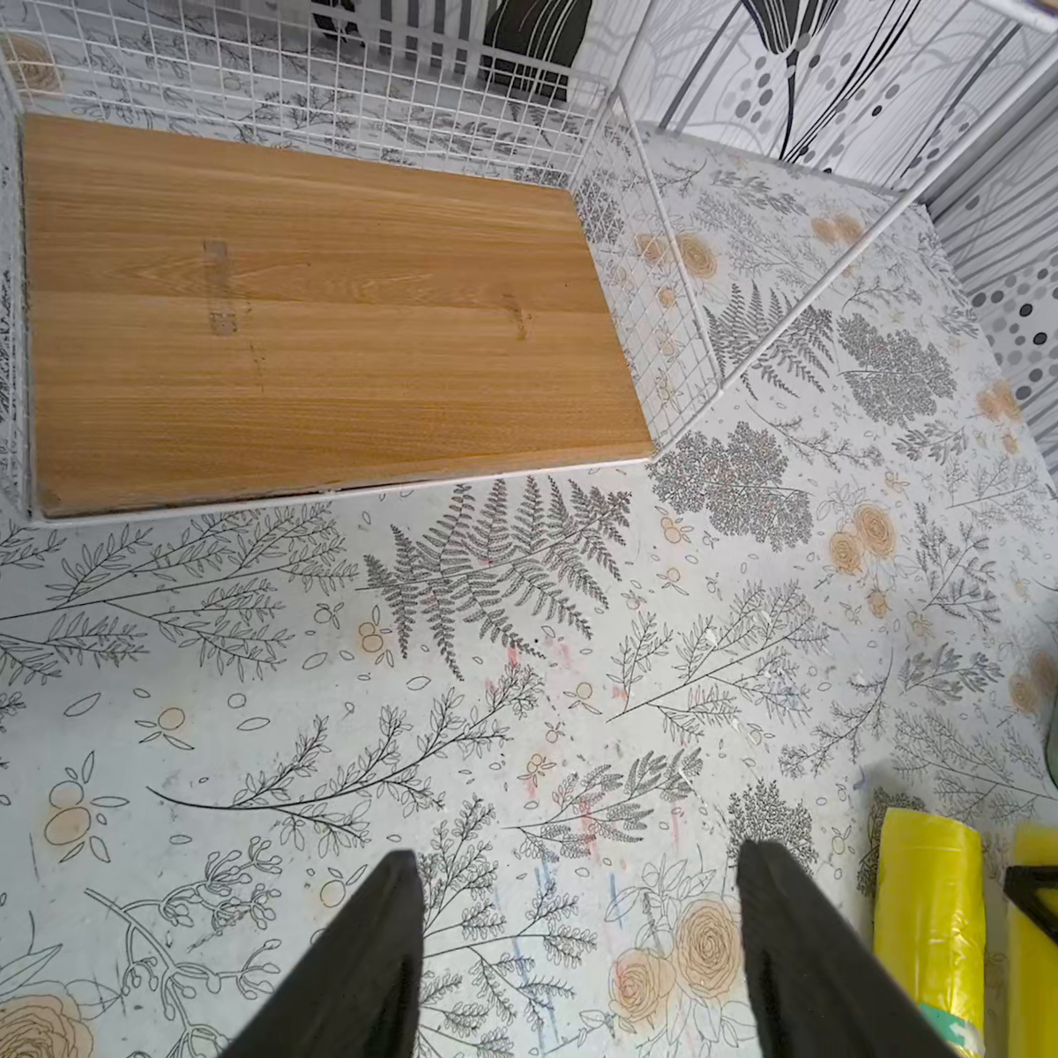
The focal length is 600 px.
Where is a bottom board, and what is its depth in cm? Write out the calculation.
Position in the image: (315, 312)
Opposite edges: (28, 316), (605, 298)
Apparent span = √((605 − 28)² + (316 − 298)²) = 577 px
Real span ≈ 28.6 cm
Depth = focal length × real span / apparent span = 600 × 28.6 / 577 = 29.7 cm
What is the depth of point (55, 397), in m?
0.24
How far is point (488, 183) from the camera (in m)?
0.38
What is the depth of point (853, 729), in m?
0.37
